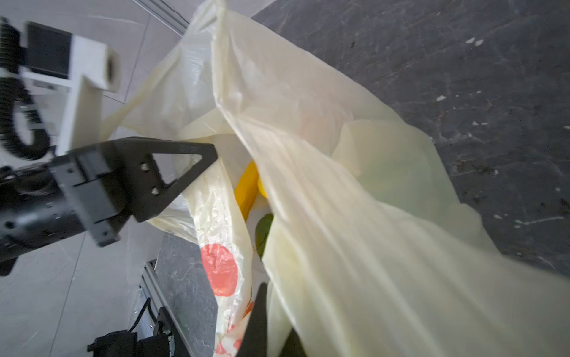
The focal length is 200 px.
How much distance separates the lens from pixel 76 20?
50.1 centimetres

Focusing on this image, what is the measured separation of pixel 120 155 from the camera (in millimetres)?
153

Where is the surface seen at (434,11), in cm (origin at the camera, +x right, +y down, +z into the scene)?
(17.6, -17.0, 21.8)

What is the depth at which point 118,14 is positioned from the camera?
0.552 m

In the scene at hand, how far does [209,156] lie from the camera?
186 mm

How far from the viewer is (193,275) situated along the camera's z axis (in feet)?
1.473

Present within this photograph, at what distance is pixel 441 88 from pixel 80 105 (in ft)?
1.040

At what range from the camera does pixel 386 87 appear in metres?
0.236

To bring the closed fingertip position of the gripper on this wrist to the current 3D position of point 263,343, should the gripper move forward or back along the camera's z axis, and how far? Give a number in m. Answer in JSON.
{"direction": "back", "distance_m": 0.035}

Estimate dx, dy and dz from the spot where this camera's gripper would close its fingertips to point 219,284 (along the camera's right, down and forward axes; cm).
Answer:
(-4.6, 3.8, 8.5)

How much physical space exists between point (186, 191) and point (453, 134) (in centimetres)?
25.7

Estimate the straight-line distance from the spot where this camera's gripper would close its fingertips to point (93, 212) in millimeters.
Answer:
135

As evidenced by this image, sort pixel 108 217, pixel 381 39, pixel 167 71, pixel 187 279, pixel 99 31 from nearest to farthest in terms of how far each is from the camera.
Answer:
pixel 108 217
pixel 167 71
pixel 381 39
pixel 187 279
pixel 99 31

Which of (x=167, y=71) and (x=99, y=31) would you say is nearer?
(x=167, y=71)

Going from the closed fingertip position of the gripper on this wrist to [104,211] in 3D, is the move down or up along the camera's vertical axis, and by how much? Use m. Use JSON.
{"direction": "up", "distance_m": 0.029}

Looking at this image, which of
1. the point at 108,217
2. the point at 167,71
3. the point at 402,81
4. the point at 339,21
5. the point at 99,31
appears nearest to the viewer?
the point at 108,217

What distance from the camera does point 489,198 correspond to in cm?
16.0

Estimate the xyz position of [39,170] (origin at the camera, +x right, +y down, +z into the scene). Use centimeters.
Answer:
(-17.0, -0.6, 14.6)

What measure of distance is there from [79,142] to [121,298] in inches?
27.99

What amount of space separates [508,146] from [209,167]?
250 mm

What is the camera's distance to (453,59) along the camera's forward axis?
196mm

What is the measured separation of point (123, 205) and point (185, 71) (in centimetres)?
12.4

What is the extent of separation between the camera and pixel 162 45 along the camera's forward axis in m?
0.629

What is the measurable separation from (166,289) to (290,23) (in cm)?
65.7

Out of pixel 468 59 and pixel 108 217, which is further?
pixel 468 59

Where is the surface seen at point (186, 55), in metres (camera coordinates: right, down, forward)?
(-0.078, -0.105, 0.182)

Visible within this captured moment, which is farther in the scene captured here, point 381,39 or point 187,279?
point 187,279
